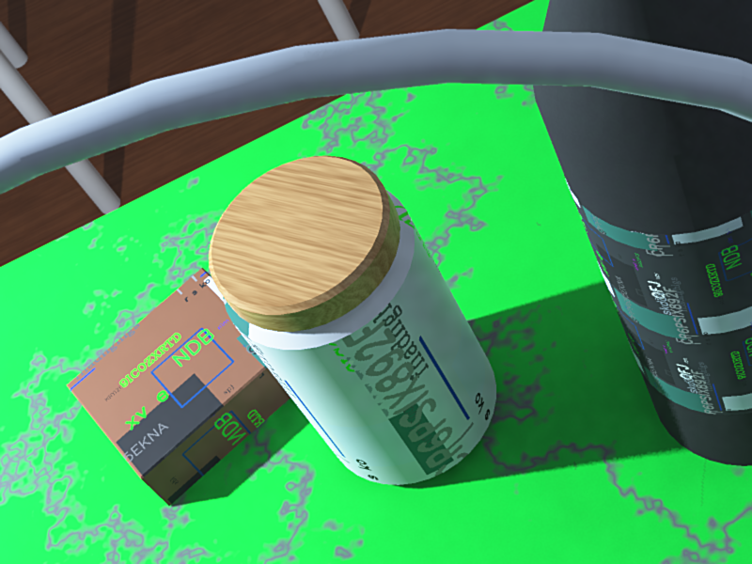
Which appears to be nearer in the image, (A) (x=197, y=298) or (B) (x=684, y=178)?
(B) (x=684, y=178)

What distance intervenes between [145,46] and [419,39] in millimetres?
1801

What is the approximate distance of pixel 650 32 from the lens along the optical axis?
369mm

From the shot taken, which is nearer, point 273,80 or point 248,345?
point 273,80

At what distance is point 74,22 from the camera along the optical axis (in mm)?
2072

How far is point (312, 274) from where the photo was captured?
1.579 feet

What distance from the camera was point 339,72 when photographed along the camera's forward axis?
23.6 cm

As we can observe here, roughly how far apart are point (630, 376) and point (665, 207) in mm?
175

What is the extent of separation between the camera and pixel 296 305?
1.563ft

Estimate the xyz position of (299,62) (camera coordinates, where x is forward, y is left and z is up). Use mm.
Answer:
(237, 13, 37)

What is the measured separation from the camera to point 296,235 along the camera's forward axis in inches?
19.46

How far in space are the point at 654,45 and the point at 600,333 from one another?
356 millimetres

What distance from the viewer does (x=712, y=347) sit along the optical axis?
464 mm

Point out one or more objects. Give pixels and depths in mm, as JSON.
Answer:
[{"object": "jar", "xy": [353, 319], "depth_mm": 486}]

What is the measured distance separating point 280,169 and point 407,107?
0.20m

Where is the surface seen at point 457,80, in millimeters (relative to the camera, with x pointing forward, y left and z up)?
(237, -14, 34)

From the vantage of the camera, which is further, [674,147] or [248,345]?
[248,345]

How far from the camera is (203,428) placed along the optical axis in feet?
1.96
